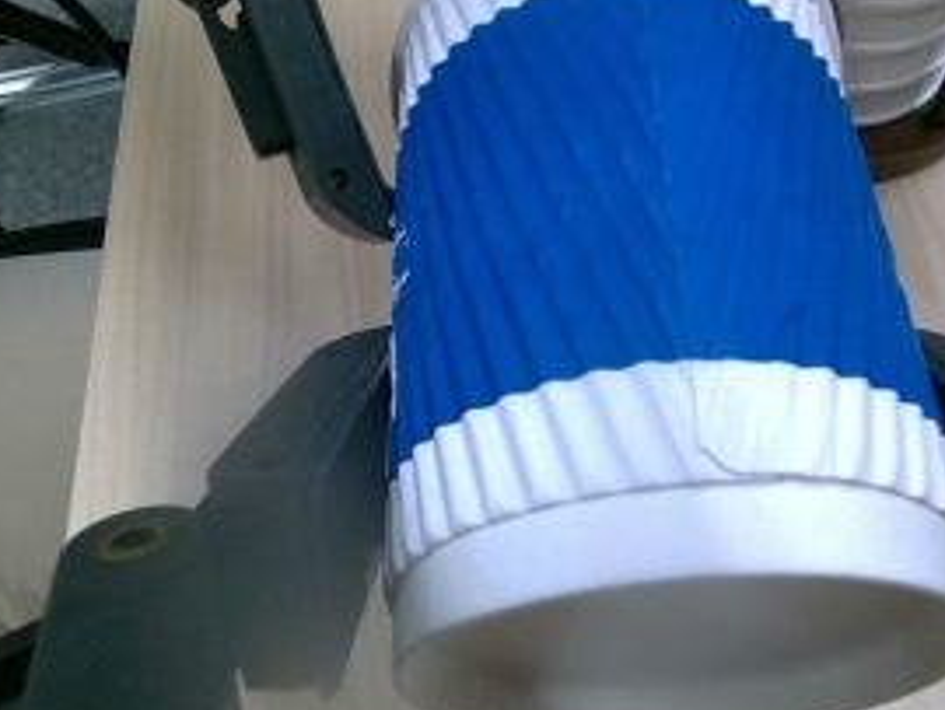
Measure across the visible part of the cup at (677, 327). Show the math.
Physical size ~ 5.4 cm
Endpoints: (393, 327), (911, 327)
Size in the image = 911 - 393 = 518 px
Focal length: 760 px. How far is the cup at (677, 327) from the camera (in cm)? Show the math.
Distance from the camera = focal length * physical size / size in the image = 760 * 5.4 / 518 = 7.9 cm
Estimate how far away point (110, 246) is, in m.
0.259
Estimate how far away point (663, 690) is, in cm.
7.8
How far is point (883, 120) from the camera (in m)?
0.250
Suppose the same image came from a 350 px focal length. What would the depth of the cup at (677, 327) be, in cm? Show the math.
Distance from the camera = focal length * physical size / size in the image = 350 * 5.4 / 518 = 3.6 cm
